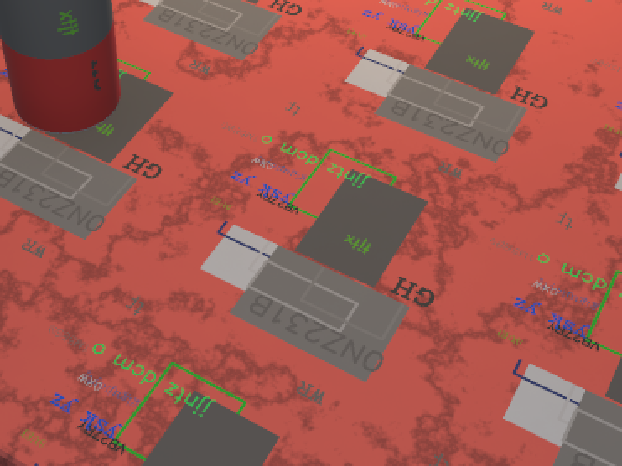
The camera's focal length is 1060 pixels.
Q: Let me know the depth of the can at pixel <54, 17>. Report lengths in cm.
A: Somewhere near 54.9 centimeters.
Q: camera to point <81, 19> distance pls
Report lengths in cm.
A: About 55.8 centimeters from the camera.
Q: Depth of point <408, 84> from the viewer (cm)?
A: Somewhere near 66.7 centimeters.
Q: Which is further off, point <441, 393> or point <594, 54>?
A: That's point <594, 54>.
Q: Find the distance between point <267, 212> and the camera. Report lengths in cm.
A: Maybe 59.5 centimeters.
